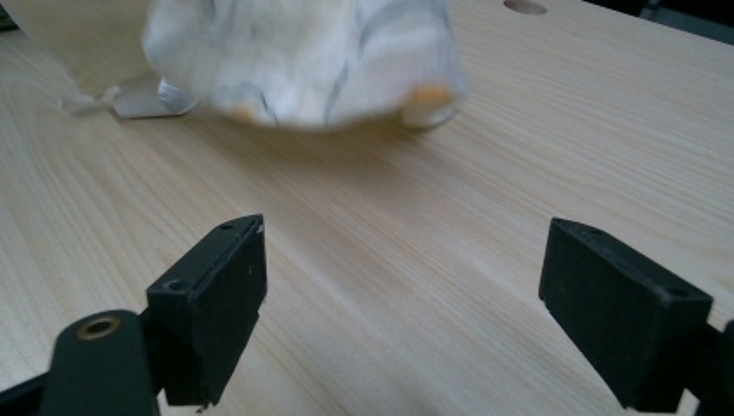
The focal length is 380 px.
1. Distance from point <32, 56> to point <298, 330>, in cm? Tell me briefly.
Around 29.9 cm.
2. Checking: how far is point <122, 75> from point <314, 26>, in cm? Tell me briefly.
That's roughly 15.3 cm.
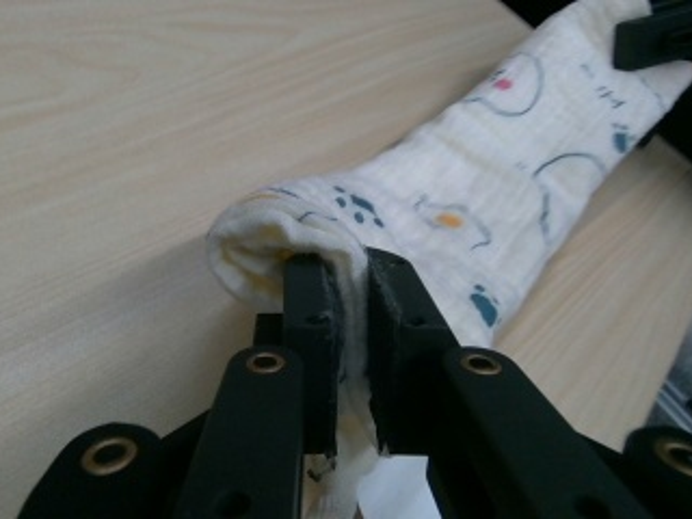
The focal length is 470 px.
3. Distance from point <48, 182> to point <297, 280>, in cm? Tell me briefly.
Around 10.2 cm.
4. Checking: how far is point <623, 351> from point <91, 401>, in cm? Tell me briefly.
That's roughly 20.6 cm.
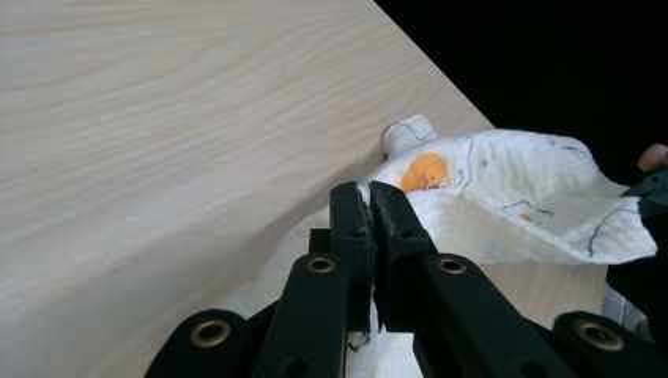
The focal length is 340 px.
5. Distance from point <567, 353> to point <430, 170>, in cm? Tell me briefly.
Around 15.5 cm.
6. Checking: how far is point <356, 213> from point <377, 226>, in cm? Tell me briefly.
That's roughly 0.7 cm.
